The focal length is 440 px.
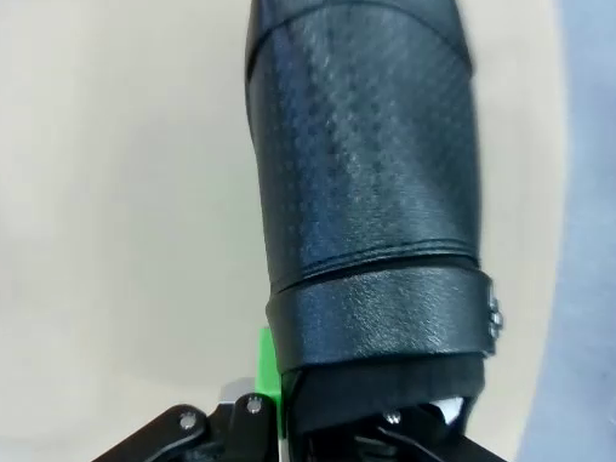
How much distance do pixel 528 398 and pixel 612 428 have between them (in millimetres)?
133

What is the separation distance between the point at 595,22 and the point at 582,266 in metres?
0.173

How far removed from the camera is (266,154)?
119 mm

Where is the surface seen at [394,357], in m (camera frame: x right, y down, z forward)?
(0.020, 0.028, 0.095)

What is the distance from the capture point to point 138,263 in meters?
0.268

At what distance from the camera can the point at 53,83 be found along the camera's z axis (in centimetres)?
23.5

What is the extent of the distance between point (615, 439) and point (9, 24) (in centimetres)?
62.0

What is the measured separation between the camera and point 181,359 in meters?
0.287

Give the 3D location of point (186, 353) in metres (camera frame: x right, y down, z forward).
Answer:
(-0.083, 0.084, 0.286)

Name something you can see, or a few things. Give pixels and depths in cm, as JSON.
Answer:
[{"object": "black shoe", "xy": [363, 163], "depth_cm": 10.6}]

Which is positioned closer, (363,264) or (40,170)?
(363,264)

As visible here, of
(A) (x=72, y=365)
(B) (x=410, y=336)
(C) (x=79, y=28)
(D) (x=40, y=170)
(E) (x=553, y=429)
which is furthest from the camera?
(E) (x=553, y=429)

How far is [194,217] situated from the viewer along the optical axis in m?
0.262

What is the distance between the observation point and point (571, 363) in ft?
0.973

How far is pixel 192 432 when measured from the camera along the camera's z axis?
96mm

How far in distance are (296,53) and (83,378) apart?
29.4cm

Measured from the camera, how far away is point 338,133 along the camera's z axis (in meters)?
0.108

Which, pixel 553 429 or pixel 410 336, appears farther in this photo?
pixel 553 429
